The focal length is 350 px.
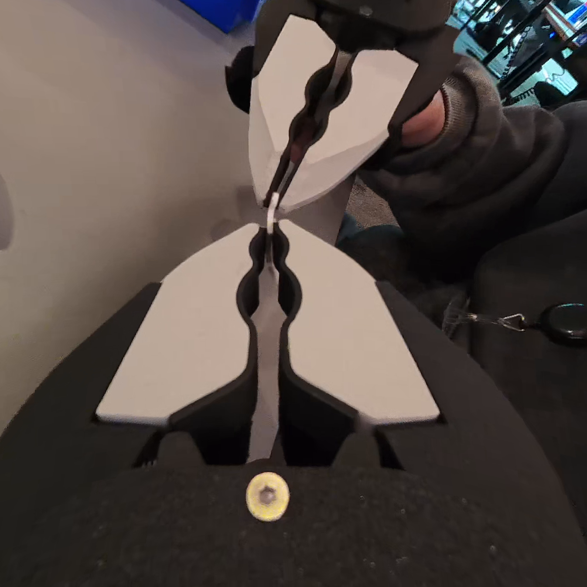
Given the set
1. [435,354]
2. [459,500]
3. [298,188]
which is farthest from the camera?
[298,188]

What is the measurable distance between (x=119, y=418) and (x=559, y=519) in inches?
2.76

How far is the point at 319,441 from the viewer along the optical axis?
7.7 centimetres

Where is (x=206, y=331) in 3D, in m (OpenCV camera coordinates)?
(-0.020, 0.008, 0.080)

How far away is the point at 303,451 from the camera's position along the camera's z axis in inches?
7.70

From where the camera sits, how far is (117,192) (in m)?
0.20

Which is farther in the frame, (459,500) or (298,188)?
(298,188)

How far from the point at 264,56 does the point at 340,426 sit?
147 millimetres

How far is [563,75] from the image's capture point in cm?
300.9

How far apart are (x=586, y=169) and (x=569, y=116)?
0.197ft

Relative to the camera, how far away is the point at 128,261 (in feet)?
0.62

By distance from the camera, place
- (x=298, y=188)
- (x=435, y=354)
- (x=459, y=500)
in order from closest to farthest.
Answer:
(x=459, y=500) → (x=435, y=354) → (x=298, y=188)

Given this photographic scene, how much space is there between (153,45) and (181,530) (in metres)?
0.35

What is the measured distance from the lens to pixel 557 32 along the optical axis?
215.6 cm

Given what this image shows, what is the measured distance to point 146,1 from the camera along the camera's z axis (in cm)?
29.6

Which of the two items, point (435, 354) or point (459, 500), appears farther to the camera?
point (435, 354)

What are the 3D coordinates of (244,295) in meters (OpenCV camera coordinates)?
(-0.014, 0.000, 0.094)

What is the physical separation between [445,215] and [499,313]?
94mm

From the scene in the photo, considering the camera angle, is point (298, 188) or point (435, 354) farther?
point (298, 188)

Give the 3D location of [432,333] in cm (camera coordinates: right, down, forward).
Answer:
(3.1, 0.8, 8.4)

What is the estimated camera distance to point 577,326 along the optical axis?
0.23 meters

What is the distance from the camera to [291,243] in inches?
4.31

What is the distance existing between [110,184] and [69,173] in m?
0.02
